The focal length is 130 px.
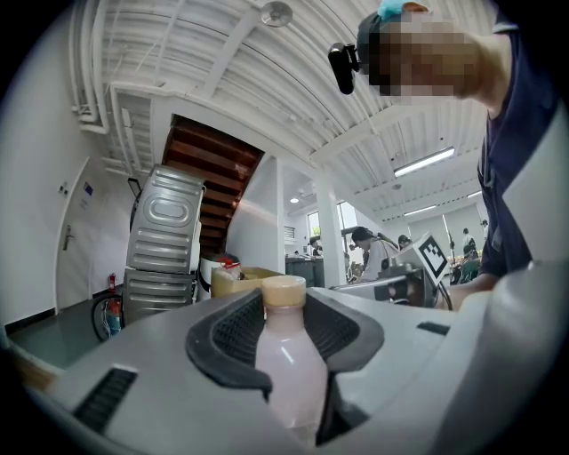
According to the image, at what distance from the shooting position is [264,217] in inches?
65.34

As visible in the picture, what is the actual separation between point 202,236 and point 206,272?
1.232 m

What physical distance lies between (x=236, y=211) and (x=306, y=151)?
5.055 feet

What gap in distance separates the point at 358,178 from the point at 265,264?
2.568 metres

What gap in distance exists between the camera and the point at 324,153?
5.907ft

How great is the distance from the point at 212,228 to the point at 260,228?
1318mm

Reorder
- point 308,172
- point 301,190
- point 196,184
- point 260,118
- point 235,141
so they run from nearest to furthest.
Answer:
point 196,184, point 260,118, point 235,141, point 308,172, point 301,190

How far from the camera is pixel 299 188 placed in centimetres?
274.1

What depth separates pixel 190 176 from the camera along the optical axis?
38.50 inches

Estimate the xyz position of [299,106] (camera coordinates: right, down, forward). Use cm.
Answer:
(16.5, -136.0, 121.5)

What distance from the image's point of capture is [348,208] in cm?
544.3

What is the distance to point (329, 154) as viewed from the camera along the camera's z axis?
5.729 ft

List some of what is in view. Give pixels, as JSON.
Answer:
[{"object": "bottle", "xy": [290, 368]}]

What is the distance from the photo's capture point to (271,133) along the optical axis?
140.2 centimetres

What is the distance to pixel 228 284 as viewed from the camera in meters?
0.818

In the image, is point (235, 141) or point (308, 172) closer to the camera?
point (235, 141)

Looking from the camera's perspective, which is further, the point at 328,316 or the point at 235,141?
the point at 235,141

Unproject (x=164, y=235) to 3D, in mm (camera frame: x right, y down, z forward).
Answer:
(-866, 71, 782)
